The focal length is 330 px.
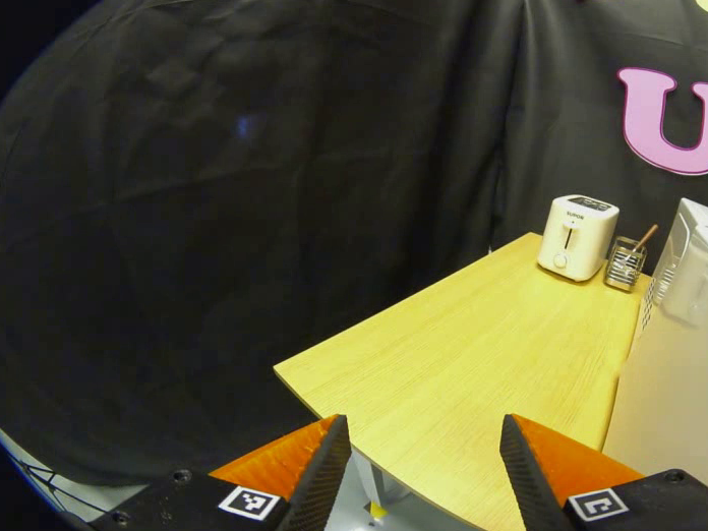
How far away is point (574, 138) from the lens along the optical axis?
0.652 meters

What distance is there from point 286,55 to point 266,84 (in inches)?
2.48

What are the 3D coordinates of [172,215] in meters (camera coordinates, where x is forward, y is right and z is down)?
(0.400, -0.258, -0.080)

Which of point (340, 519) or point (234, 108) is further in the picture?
point (340, 519)

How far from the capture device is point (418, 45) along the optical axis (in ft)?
1.677

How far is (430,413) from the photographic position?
29.0 centimetres

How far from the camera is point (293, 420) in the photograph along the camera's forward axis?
2.298 feet

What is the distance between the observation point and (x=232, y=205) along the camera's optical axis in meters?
0.452

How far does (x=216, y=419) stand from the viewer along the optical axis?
558 mm

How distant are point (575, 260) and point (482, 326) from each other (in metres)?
0.290

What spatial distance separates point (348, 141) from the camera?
0.531m

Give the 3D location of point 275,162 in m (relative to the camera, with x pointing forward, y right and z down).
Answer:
(0.464, -0.126, -0.175)

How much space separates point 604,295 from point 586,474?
0.595 meters

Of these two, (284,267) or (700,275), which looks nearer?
(700,275)

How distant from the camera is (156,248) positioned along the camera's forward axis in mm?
401

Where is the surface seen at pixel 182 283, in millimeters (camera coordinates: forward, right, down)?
(445, -263, 26)

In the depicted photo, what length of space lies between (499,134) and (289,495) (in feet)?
3.128

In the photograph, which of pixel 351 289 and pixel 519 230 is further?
pixel 519 230

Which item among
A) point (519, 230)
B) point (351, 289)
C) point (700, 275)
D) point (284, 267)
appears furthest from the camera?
point (519, 230)

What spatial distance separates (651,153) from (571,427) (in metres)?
0.750

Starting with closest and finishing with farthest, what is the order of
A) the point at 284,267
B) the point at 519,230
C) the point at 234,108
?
the point at 234,108, the point at 284,267, the point at 519,230

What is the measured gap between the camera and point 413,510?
71.7cm

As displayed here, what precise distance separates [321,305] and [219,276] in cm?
22.5
